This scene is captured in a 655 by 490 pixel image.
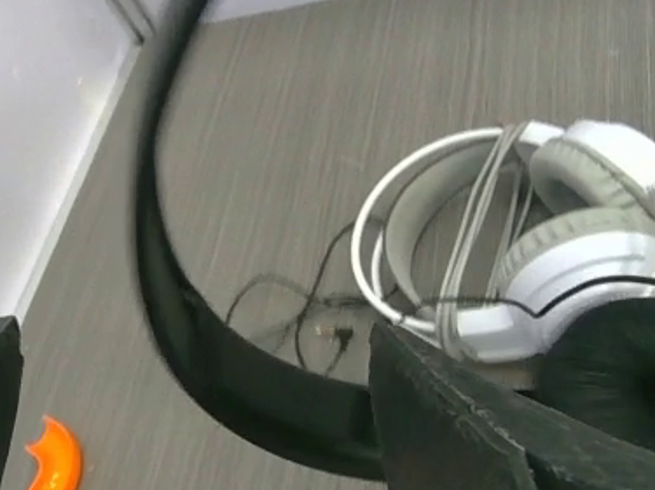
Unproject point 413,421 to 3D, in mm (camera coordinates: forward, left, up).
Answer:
(123, -13, -28)

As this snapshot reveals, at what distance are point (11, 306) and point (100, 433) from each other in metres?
0.214

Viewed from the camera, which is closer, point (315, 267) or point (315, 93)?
point (315, 267)

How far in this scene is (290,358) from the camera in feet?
1.960

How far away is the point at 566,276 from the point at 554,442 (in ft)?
1.257

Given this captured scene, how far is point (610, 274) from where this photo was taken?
1.478 ft

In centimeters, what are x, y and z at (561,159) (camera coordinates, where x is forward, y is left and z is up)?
(50.3, -14.4, 5.4)

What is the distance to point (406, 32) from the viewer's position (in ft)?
2.526

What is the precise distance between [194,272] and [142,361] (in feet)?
0.312

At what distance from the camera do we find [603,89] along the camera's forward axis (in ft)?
2.127

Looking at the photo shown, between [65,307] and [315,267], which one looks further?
[65,307]

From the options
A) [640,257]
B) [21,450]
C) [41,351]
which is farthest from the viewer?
[41,351]

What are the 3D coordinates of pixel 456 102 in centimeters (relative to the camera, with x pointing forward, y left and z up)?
(69.4, -11.0, 12.6)

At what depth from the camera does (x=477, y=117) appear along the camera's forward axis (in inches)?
26.56

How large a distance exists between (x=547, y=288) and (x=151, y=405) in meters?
0.328

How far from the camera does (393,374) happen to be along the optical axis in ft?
0.439

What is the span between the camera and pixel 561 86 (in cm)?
66.5

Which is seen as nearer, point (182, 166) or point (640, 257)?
point (640, 257)

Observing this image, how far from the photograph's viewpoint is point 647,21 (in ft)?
2.207

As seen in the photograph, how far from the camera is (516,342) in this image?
1.643ft

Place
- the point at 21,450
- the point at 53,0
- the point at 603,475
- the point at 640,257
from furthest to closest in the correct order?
the point at 53,0 → the point at 21,450 → the point at 640,257 → the point at 603,475

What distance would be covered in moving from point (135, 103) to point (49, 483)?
1.515 ft

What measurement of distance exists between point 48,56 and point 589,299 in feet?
2.081
